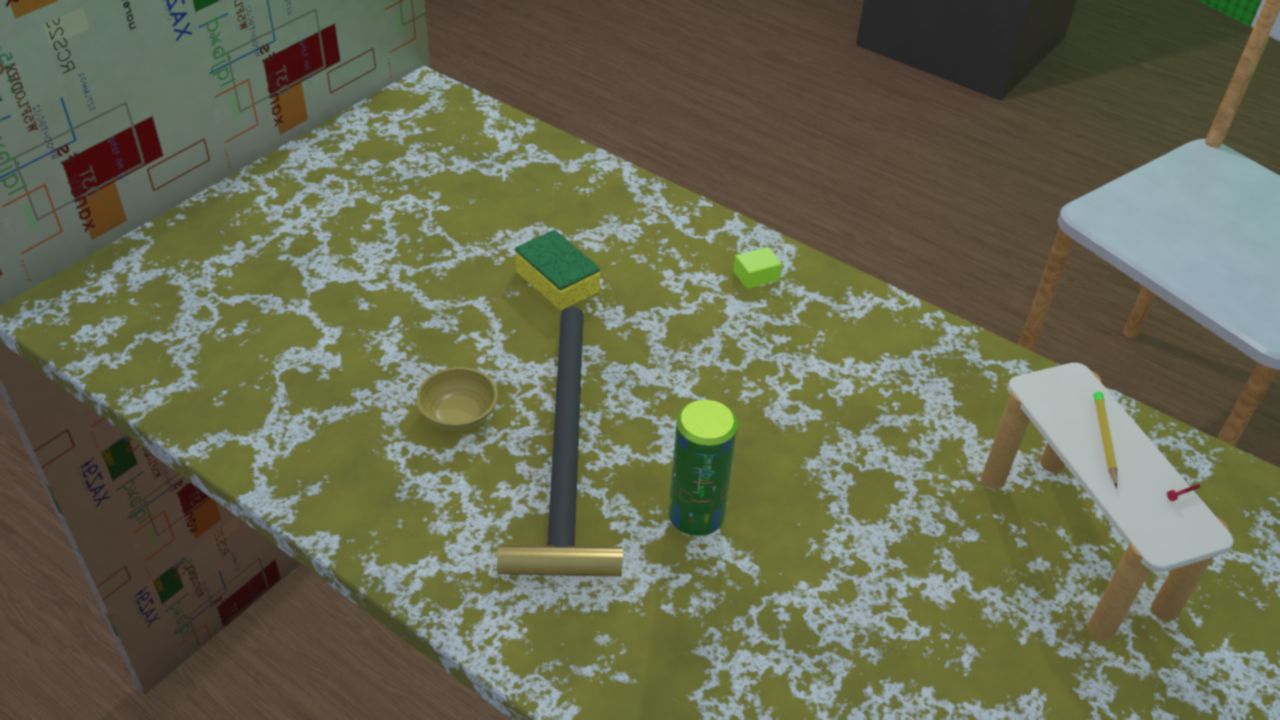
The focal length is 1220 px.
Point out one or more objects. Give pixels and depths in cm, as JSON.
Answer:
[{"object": "pencil", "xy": [1106, 436], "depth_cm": 106.6}, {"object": "block", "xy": [757, 267], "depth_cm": 137.5}]

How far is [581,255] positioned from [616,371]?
0.156 meters

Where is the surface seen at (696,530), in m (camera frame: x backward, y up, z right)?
(-1.120, -0.156, 0.052)

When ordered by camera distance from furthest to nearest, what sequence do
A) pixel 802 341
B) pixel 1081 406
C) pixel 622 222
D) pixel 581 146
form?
pixel 581 146 > pixel 622 222 > pixel 802 341 > pixel 1081 406

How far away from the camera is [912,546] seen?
3.717 ft

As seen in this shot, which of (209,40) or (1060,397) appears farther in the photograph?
(209,40)

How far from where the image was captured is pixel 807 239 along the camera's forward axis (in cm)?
266.9

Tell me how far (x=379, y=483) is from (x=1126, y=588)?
67.0 centimetres

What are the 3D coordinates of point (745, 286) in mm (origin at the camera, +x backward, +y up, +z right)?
(-1386, 83, 119)

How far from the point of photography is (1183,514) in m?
1.017

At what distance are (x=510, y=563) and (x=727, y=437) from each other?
22.2cm

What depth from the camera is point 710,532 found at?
112.7 cm

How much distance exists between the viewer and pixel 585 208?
4.859ft

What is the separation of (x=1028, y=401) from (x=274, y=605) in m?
1.302

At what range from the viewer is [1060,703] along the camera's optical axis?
102.1cm

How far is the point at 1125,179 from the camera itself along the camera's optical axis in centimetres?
208.1

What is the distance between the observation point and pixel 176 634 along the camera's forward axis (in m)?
1.819

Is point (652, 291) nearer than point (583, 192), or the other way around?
point (652, 291)
